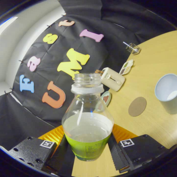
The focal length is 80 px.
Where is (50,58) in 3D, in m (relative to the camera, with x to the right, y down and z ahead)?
(-0.487, -0.445, 0.851)

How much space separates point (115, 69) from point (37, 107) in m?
1.11

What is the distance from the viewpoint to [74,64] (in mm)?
835

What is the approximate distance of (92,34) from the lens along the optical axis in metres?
0.75

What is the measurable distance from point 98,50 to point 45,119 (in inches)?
45.71

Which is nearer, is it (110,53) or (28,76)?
(110,53)

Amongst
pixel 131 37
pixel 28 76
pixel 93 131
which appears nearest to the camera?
pixel 93 131

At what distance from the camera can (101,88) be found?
0.09 m

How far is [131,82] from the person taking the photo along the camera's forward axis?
19.14 inches

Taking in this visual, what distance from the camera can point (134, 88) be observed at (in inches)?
15.86

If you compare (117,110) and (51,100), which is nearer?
(117,110)

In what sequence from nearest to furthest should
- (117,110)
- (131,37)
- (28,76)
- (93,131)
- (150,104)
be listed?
(93,131), (150,104), (117,110), (131,37), (28,76)

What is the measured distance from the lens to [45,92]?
0.89m

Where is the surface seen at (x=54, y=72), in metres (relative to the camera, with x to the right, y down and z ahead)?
(-0.402, -0.219, 0.869)

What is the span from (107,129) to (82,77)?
0.249 feet

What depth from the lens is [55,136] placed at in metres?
0.08

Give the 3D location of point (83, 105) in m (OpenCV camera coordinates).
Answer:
(-0.005, 0.022, 0.085)

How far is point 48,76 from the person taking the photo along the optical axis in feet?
2.88

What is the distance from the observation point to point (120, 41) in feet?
2.37

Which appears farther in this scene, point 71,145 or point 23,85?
point 23,85

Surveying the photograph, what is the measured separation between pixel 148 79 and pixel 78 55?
75.3cm

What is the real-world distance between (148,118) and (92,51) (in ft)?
2.79

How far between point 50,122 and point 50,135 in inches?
38.75
